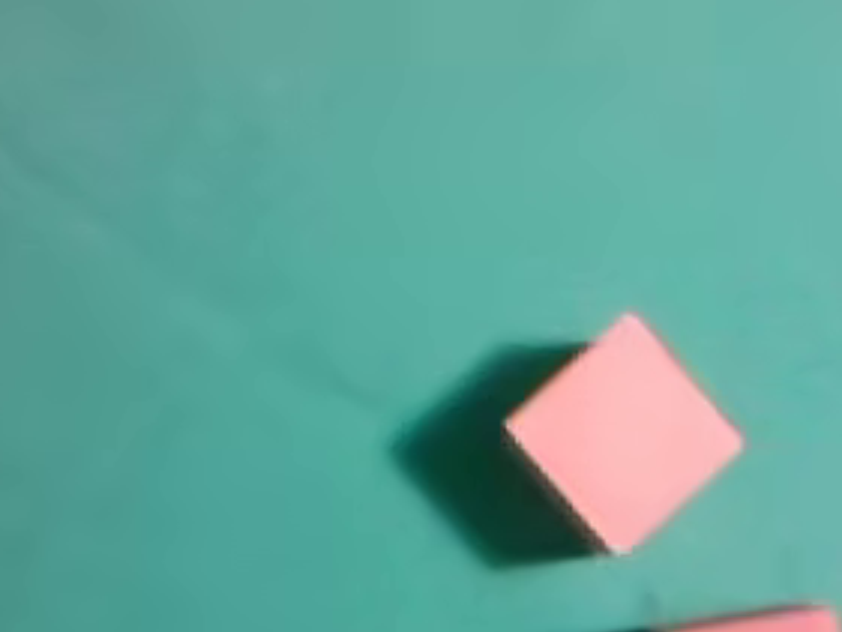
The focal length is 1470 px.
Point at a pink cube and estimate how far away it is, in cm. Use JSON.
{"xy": [621, 435], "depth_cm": 25.9}
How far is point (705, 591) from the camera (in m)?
0.29
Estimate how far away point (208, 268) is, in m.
0.28
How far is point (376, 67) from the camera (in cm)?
28.5
